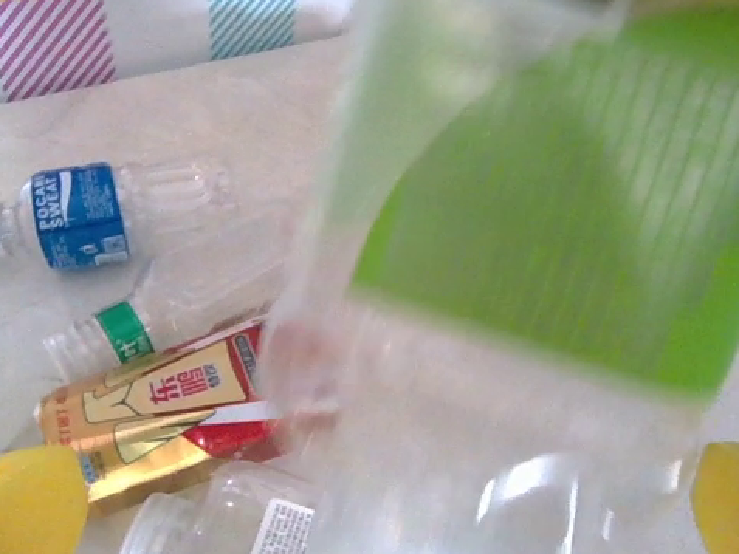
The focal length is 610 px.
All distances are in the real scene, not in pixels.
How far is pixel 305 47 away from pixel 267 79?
69mm

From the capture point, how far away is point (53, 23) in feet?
1.517

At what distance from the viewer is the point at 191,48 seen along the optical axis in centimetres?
54.4

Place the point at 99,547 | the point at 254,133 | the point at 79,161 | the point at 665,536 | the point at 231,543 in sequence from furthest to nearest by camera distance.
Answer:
the point at 254,133
the point at 79,161
the point at 665,536
the point at 99,547
the point at 231,543

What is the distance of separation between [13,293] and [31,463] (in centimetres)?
34.9

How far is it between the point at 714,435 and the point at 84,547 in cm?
39.1

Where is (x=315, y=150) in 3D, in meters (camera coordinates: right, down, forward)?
(-0.045, -0.106, 0.508)

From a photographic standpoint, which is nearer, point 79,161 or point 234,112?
point 79,161

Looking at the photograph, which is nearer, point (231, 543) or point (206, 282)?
point (231, 543)

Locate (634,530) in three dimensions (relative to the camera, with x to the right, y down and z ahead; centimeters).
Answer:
(15.8, 15.1, 36.3)

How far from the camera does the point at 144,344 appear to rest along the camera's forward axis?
1.105 ft

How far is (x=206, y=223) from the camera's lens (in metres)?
0.446

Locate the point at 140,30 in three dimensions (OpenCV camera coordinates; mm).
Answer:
(-193, -208, 504)

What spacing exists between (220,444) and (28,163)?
28.6cm

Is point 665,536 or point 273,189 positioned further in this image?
point 273,189

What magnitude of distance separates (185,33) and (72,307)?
0.905 feet

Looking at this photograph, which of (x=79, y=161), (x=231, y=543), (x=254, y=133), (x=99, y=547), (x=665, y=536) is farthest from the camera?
(x=254, y=133)

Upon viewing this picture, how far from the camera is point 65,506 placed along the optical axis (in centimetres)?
9.0

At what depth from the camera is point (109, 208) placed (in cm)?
36.5

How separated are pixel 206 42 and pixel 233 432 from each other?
1.282 ft

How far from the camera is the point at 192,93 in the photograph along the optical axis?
0.524 metres

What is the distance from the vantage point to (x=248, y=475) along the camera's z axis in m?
0.296

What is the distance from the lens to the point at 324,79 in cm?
56.7
